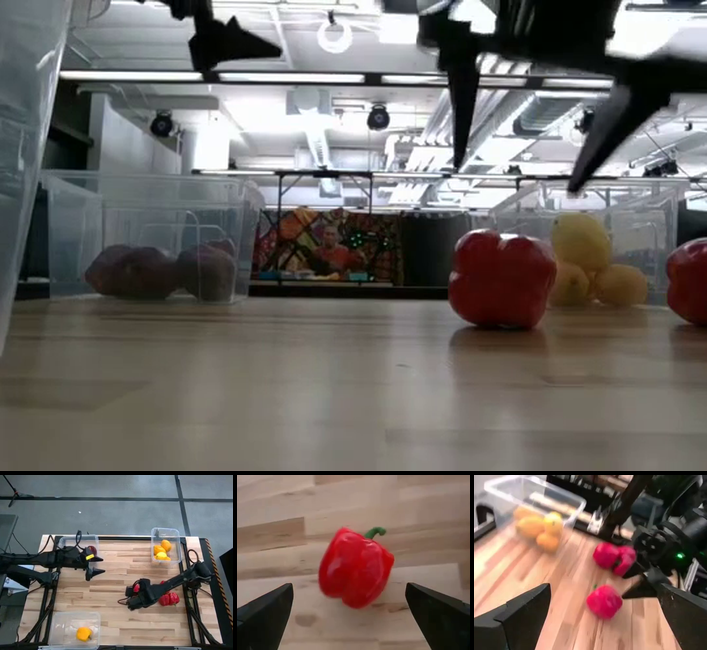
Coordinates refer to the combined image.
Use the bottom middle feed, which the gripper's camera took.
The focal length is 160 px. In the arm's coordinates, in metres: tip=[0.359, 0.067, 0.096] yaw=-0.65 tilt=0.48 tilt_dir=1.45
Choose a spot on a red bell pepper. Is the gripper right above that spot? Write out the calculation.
Red bell pepper: at (355, 567)
Going straight down, the gripper lands at: (361, 583)
Offset right in the picture ≈ -0.006 m
Offset up in the picture ≈ 0.017 m
Picture right, in the arm's axes = (cos(yaw), sin(yaw)) = (cos(-0.65), sin(-0.65)) = (0.796, -0.605)
Picture up, in the arm's axes = (-sin(yaw), cos(yaw)) = (0.605, 0.796)
Move = offset right × picture right + offset up × picture up = -0.006 × (0.796, -0.605) + 0.017 × (0.605, 0.796) = (0.006, 0.017) m
New position = tip + move = (0.359, 0.067) + (0.006, 0.017) = (0.365, 0.084) m
Length of the move = √(0.006² + 0.017²) = 0.018 m
Lined up (within 0.02 m)? 0.018 < 0.02, so yes
